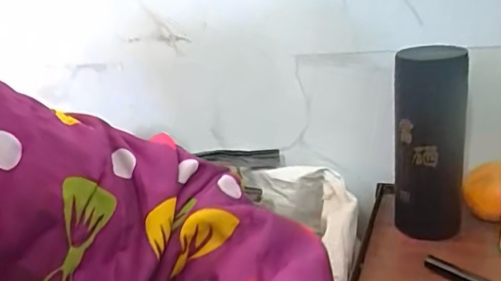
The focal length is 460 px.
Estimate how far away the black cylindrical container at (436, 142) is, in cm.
44.8
